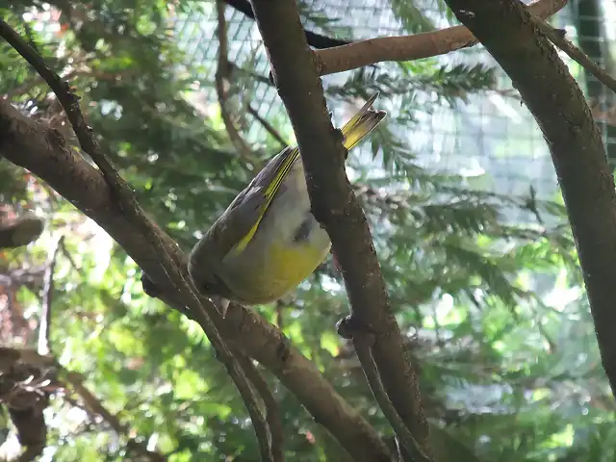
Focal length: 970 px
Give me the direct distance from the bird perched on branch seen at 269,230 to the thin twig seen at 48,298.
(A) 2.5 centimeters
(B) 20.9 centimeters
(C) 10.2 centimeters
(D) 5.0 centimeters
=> B
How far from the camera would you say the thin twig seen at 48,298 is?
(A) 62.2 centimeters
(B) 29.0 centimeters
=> A
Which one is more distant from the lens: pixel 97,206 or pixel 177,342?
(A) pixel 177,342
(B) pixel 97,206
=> A
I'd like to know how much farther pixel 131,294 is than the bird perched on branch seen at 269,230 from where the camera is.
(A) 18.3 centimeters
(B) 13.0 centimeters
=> A
